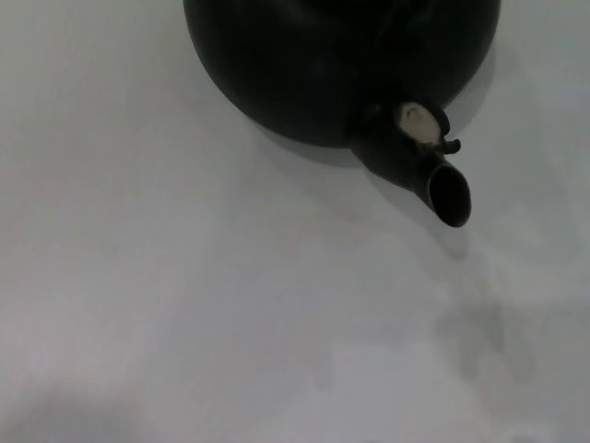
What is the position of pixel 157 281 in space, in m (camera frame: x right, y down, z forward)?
(-0.062, 0.025, 0.241)

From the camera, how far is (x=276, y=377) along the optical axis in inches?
9.31

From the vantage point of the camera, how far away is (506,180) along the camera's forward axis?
10.55 inches

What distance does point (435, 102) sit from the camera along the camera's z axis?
0.726 feet

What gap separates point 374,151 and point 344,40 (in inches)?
1.60

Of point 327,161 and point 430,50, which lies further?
point 327,161

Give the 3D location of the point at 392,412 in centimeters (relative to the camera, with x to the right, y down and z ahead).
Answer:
(3.9, 8.0, 23.8)

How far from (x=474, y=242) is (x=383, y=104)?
0.089 m

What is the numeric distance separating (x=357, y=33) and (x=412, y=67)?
0.026m

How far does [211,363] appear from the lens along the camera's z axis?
235 millimetres

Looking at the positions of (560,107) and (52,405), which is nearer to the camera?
(52,405)

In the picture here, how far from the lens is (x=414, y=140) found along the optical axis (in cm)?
19.2

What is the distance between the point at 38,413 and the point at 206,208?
107 millimetres

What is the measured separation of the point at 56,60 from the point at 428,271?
0.643 ft

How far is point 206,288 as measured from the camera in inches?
9.55

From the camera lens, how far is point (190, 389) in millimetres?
232

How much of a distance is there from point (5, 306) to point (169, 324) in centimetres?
6.7

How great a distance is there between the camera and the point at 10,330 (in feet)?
0.756

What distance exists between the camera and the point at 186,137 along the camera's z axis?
0.257 meters

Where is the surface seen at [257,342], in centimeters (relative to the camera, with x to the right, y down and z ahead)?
(-1.9, 5.1, 23.9)
